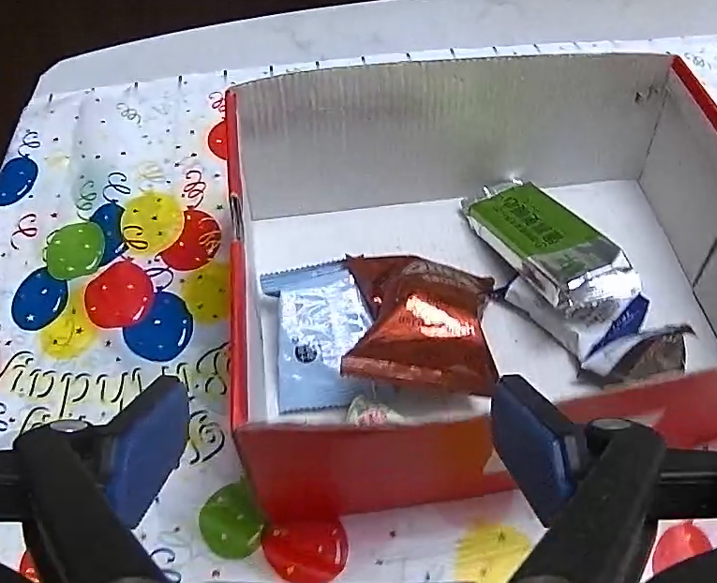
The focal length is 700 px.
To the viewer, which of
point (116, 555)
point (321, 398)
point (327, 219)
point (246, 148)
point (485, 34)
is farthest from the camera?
point (485, 34)

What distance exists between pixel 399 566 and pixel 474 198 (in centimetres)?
24.9

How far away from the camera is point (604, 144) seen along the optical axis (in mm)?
447

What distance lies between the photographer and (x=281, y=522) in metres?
0.334

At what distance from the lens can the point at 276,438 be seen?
251 mm

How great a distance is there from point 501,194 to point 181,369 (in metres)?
0.225

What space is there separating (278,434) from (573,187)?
0.310 m

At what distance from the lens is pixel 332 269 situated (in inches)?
15.85

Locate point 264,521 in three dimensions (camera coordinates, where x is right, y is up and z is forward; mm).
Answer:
(-46, -115, 336)

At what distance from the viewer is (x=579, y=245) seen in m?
0.381

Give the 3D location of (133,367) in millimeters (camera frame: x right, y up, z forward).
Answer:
(-128, -45, 387)

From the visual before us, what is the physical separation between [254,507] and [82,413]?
114 mm

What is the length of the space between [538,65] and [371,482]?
0.847ft

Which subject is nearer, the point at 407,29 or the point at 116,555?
the point at 116,555

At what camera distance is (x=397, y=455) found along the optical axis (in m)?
0.274

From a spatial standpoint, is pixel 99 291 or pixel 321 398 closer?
pixel 321 398

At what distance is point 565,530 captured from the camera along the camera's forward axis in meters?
0.077

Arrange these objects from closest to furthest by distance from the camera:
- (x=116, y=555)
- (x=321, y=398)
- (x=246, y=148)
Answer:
(x=116, y=555)
(x=321, y=398)
(x=246, y=148)

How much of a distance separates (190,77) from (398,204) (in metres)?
0.226

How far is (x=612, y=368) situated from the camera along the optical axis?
358 mm

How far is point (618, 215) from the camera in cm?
45.8

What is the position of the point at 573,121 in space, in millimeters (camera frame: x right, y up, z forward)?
(139, 108, 428)
